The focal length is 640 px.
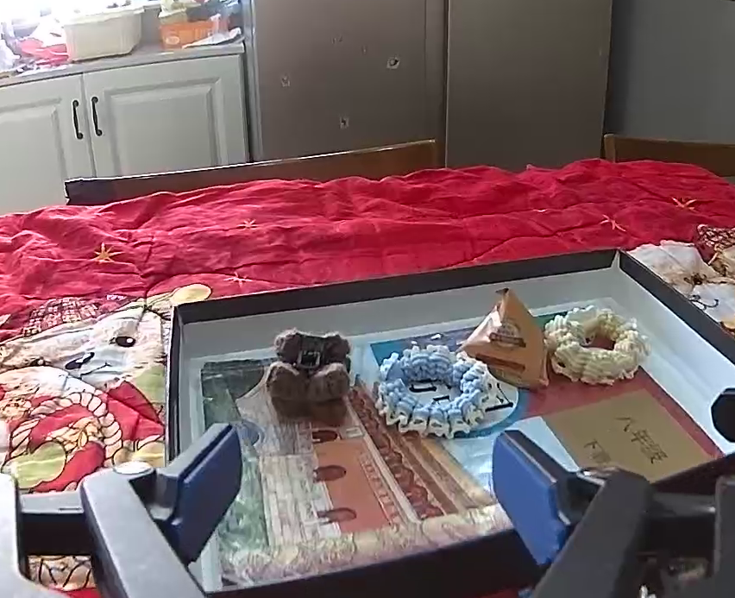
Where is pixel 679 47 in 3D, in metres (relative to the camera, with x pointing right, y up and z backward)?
(0.754, 0.606, -1.338)

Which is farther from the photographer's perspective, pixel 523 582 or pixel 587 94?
pixel 587 94

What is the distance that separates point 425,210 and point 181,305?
29.0 cm

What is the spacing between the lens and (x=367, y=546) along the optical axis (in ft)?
0.87

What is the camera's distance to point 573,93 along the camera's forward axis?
153.9 centimetres

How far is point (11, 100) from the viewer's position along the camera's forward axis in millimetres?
1542

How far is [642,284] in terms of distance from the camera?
0.42m

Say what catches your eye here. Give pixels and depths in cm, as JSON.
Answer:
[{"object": "brown triangular packet", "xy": [506, 340], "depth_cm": 35.6}, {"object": "blue scrunchie", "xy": [472, 405], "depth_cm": 33.1}, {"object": "brown plush bear", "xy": [310, 370], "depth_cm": 33.2}, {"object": "black tray", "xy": [174, 357], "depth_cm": 34.5}, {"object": "cream scrunchie", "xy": [606, 366], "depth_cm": 35.8}, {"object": "red quilt", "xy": [53, 271], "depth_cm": 50.1}]

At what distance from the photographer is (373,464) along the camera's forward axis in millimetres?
312

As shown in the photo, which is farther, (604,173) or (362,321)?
(604,173)

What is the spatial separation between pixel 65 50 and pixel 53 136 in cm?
27.7

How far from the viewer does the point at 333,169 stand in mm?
770

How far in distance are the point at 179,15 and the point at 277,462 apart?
175.1 cm

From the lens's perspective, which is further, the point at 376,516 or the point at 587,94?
the point at 587,94

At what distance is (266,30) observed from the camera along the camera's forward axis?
51.85 inches

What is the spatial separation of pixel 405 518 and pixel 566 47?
1489 millimetres

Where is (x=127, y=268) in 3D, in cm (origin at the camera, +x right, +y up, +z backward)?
(-19.8, 2.4, -50.4)

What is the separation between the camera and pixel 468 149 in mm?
1542
